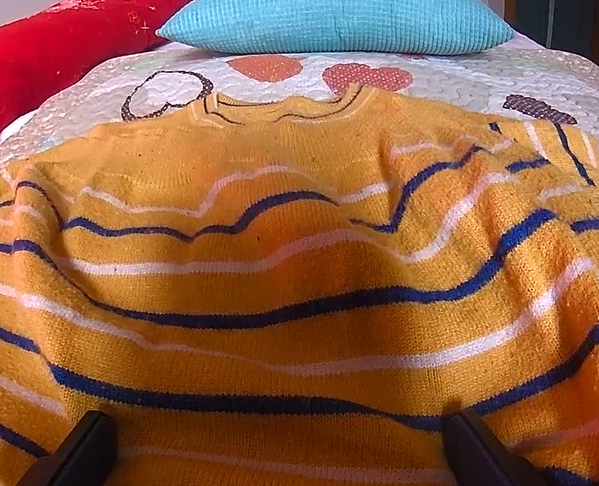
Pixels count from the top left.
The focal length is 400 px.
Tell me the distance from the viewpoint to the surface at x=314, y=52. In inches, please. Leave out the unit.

18.9

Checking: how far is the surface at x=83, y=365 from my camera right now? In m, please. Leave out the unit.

0.106

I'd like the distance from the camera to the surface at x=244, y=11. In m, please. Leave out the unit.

0.424

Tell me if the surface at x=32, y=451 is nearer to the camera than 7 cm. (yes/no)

No

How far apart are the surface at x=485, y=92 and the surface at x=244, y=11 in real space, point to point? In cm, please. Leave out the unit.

29.1

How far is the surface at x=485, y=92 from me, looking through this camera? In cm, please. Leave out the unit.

33.3

